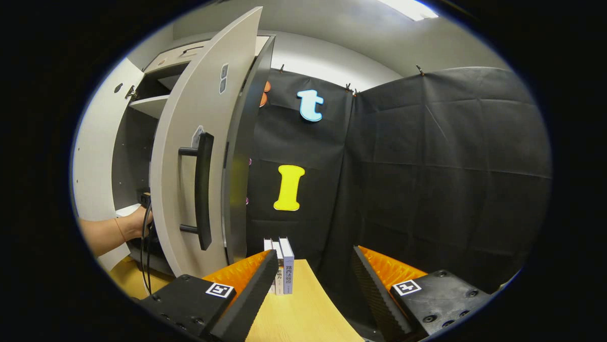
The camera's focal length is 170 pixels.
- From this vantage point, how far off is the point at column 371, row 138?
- Roughly 37.8 in.
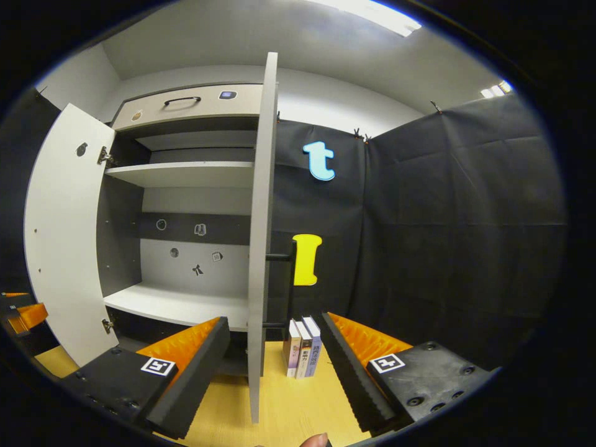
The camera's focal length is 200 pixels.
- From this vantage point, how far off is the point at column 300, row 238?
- Roughly 42.1 in.
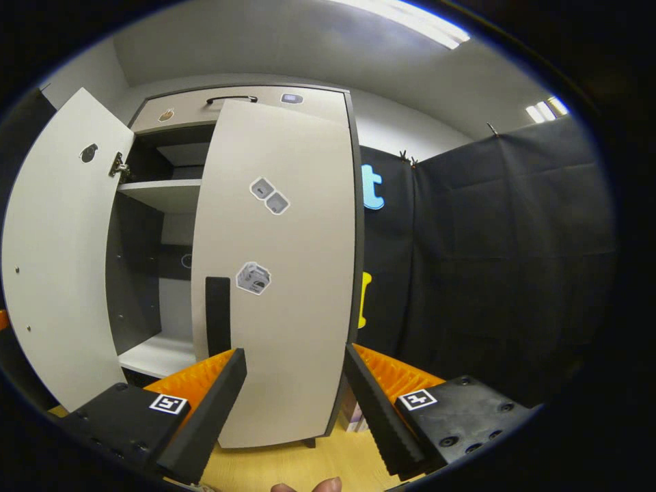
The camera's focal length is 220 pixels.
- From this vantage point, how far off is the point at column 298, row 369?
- Roughly 12.9 in.
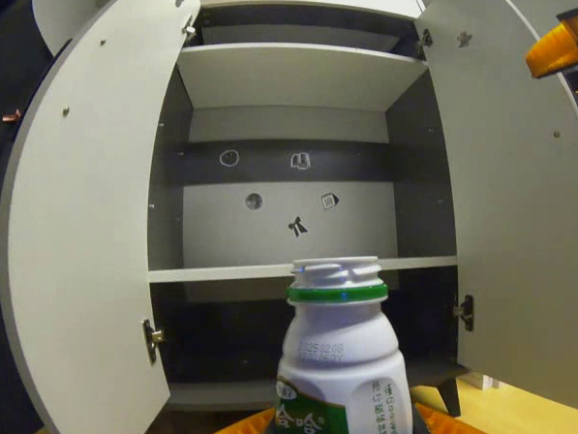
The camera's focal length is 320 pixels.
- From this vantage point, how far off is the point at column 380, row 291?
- Roughly 4.0 in.
